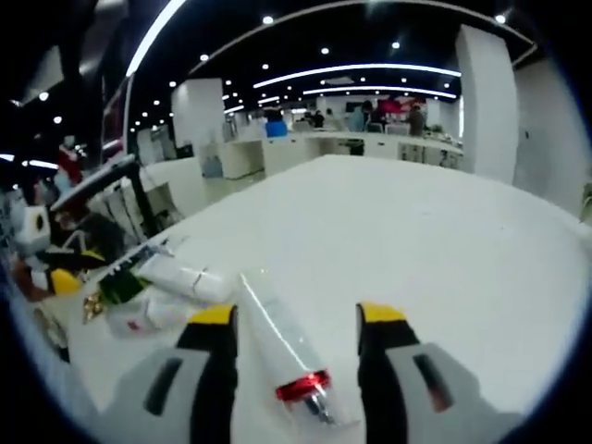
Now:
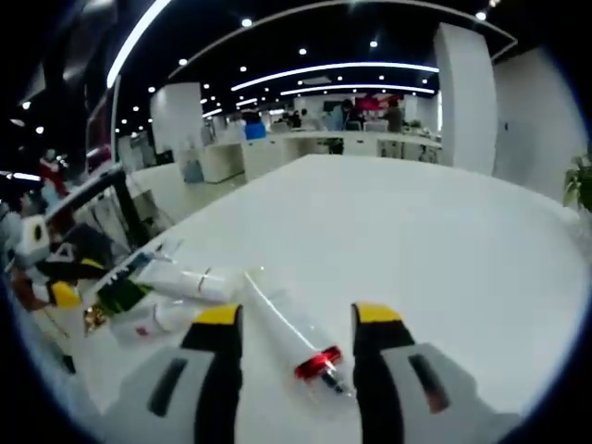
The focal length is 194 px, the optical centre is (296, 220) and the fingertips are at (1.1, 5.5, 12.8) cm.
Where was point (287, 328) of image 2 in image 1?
[276, 339]
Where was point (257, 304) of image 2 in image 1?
[250, 310]
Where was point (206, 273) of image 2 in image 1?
[204, 271]
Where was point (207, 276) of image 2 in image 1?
[205, 273]
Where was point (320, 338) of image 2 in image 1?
[308, 353]
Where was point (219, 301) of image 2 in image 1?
[213, 301]
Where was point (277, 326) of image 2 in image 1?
[267, 336]
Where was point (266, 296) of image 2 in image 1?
[260, 302]
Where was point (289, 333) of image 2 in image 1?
[277, 345]
